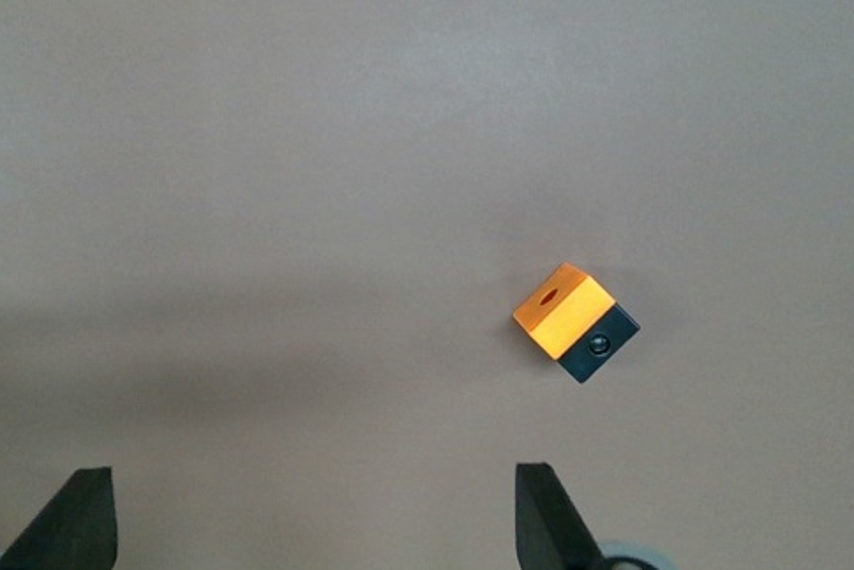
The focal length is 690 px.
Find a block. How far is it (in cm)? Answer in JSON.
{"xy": [570, 315], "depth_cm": 57.4}
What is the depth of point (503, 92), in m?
0.629
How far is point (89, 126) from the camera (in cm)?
64.0
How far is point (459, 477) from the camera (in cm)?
67.0
